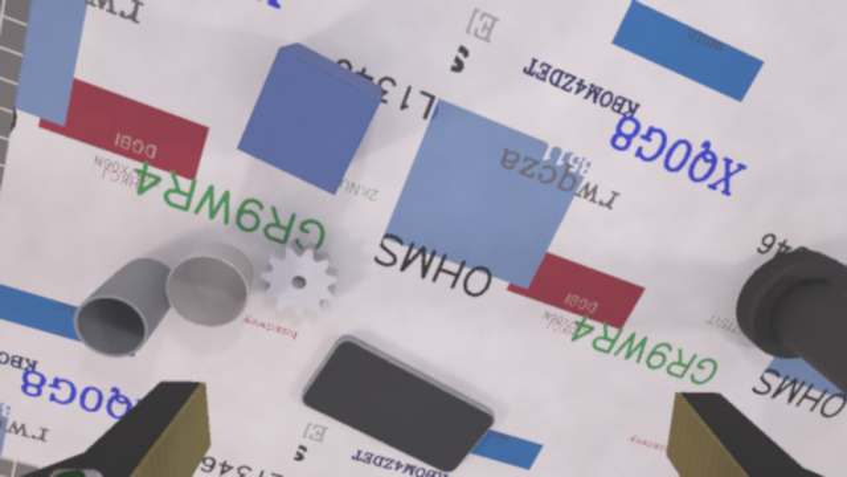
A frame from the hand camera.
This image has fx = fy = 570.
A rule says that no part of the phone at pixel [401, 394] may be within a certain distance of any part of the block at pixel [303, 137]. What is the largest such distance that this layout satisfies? 13.6 cm
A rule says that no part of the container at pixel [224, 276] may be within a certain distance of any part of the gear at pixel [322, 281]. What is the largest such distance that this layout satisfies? 0.7 cm
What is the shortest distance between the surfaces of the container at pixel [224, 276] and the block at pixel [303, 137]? 8.7 cm
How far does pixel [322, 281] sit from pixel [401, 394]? 12.1 cm
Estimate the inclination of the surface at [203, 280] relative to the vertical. 90 degrees
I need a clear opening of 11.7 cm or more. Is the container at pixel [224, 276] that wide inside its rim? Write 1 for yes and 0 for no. 0
